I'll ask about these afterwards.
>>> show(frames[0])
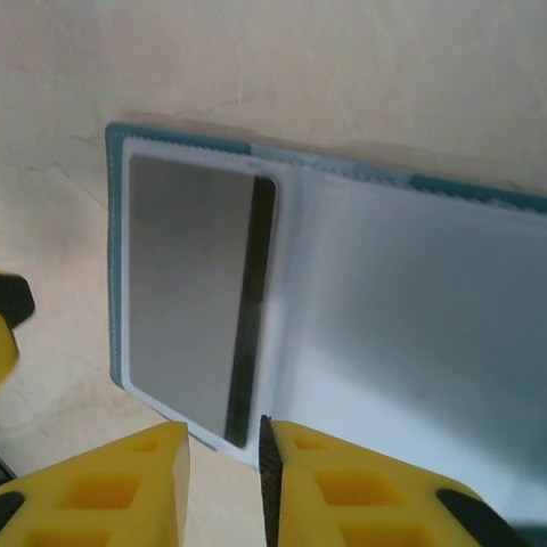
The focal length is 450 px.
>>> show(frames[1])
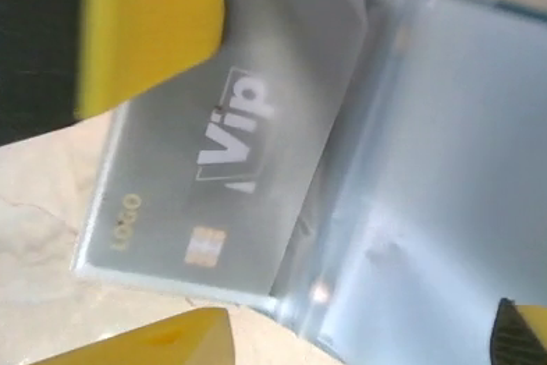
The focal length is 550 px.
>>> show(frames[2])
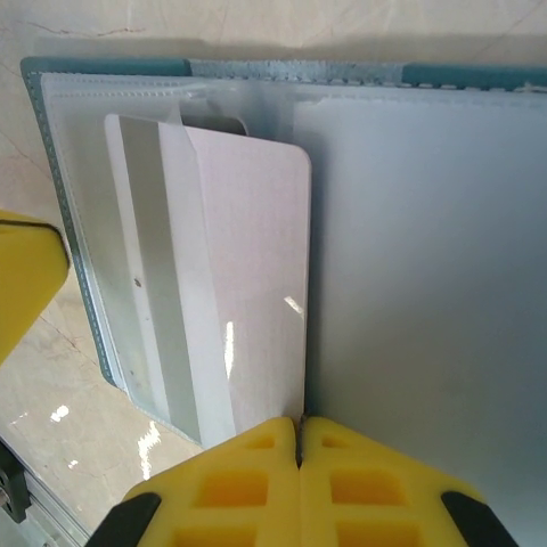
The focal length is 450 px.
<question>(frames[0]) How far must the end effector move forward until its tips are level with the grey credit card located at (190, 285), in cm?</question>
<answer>5.3</answer>
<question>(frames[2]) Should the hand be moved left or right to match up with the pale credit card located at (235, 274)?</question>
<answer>left</answer>
